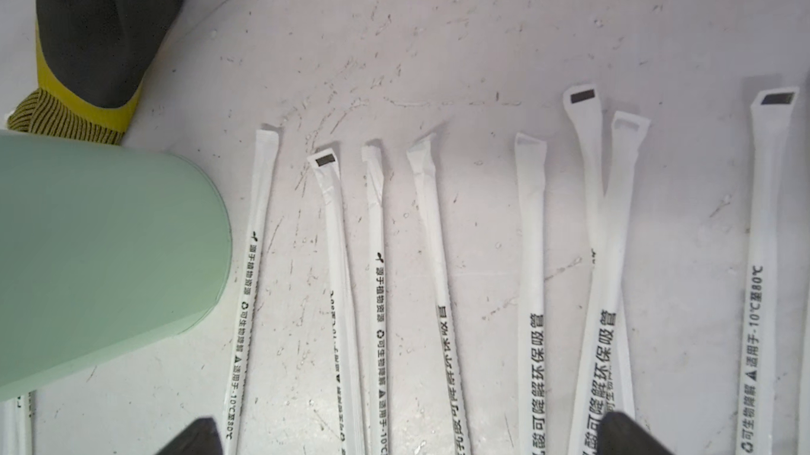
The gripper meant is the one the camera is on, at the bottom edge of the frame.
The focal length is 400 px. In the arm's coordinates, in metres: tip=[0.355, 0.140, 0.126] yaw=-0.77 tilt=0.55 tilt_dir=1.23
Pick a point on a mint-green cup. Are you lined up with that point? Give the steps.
Mint-green cup: pixel (34, 253)
Spot straight below the gripper: (460, 325)
Offset right in the picture ~ -0.130 m
Offset up in the picture ~ 0.037 m
Picture right, in the arm's axes = (cos(yaw), sin(yaw)) = (cos(-0.77), sin(-0.77)) = (0.718, -0.696)
Picture up, in the arm's axes = (-sin(yaw), cos(yaw)) = (0.696, 0.718)
Move = offset right * picture right + offset up * picture up = -0.130 * (0.718, -0.696) + 0.037 * (0.696, 0.718) = (-0.068, 0.117) m
Target = tip + move = (0.355, 0.140) + (-0.068, 0.117) = (0.287, 0.257) m
Length of the move = sqrt((-0.068)**2 + 0.117**2) = 0.135 m
Lined up (within 0.02 m)? 0.135 >= 0.02, so no
